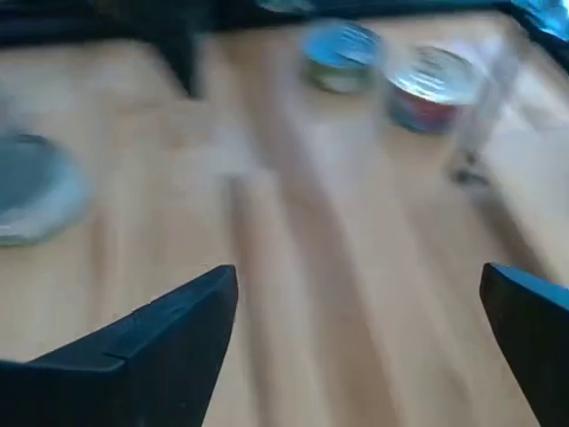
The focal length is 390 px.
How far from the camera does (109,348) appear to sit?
0.213ft

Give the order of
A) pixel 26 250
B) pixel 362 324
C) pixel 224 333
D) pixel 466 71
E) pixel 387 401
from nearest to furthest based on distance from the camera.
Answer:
pixel 224 333
pixel 387 401
pixel 362 324
pixel 26 250
pixel 466 71

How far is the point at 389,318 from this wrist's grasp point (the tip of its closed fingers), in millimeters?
171

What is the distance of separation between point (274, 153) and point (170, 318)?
286 mm

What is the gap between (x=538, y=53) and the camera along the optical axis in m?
0.438

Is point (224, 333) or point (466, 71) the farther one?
point (466, 71)

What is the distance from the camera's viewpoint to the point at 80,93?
39.9 centimetres

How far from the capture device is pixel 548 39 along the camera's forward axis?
1.426 ft

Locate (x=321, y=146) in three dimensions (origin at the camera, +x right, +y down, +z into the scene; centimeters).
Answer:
(3.5, -6.2, 35.4)

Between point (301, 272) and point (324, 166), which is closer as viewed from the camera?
point (301, 272)

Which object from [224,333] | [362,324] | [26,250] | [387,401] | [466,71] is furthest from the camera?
[466,71]

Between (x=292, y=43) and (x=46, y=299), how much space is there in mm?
352

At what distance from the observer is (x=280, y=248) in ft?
0.968

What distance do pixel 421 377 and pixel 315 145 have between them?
21.4 cm

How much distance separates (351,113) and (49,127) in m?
0.280

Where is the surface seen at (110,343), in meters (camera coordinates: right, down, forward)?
(-0.028, 0.021, 0.067)

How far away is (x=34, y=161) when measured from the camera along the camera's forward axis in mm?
306

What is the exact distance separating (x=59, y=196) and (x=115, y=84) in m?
0.168

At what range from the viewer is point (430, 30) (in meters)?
0.466

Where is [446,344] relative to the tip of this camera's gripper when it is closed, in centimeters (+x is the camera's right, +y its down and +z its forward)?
(8.6, 7.0, 14.2)

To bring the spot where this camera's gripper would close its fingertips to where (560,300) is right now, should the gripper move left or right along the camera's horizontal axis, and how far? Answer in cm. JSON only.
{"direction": "right", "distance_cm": 3.3}

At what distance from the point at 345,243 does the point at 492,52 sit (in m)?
0.333

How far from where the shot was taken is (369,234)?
0.983ft

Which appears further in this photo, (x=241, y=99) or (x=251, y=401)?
(x=241, y=99)

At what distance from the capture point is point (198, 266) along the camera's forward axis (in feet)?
0.947

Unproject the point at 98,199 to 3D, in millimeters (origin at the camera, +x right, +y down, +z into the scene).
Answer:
(-147, -11, 325)

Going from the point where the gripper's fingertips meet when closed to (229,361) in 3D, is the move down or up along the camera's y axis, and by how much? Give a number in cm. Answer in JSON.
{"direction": "down", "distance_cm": 7.5}
